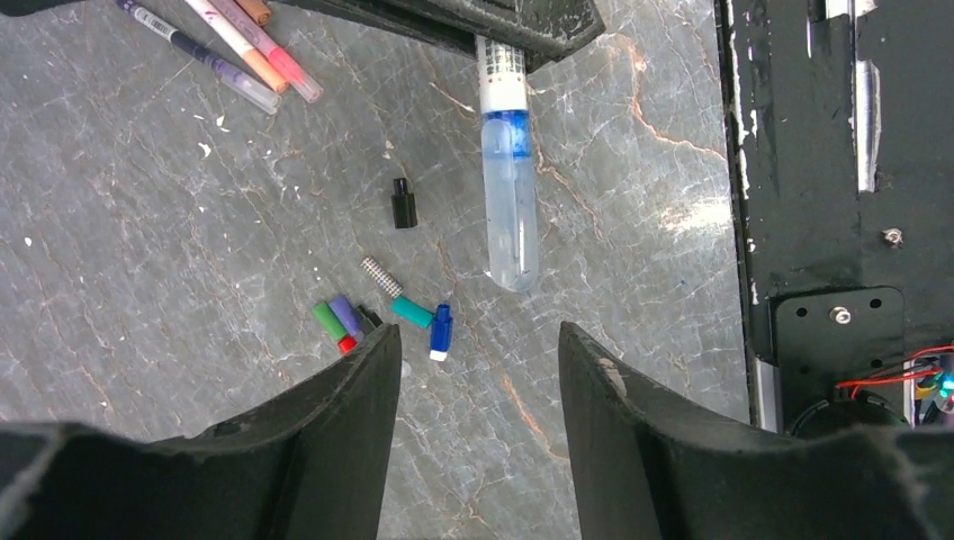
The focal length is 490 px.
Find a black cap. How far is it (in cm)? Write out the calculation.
Location: (402, 199)
Edges: (401, 177), (406, 228)
Size in the image = √((406 − 401)² + (228 − 177)²) = 51 px
Physical size ≈ 3.4 cm
Depth = focal length × physical size / size in the image = 490 × 3.4 / 51 = 32.7 cm
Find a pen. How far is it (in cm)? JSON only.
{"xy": [233, 78], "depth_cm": 32.6}
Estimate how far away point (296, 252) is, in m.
0.36
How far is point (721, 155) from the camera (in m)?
0.29
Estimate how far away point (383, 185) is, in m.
0.34
